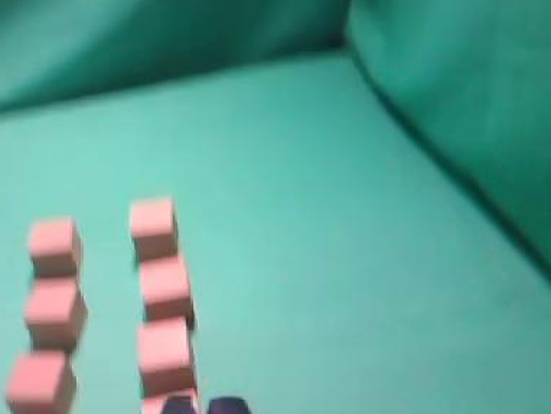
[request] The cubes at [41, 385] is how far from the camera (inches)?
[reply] 15.3 inches.
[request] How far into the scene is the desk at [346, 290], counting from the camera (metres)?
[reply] 0.475 metres.
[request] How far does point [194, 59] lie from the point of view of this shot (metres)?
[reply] 0.743 metres.
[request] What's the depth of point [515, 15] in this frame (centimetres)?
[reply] 44.0 centimetres.
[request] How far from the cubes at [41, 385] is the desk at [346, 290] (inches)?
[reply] 8.1 inches.
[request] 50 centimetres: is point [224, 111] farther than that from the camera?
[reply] Yes.
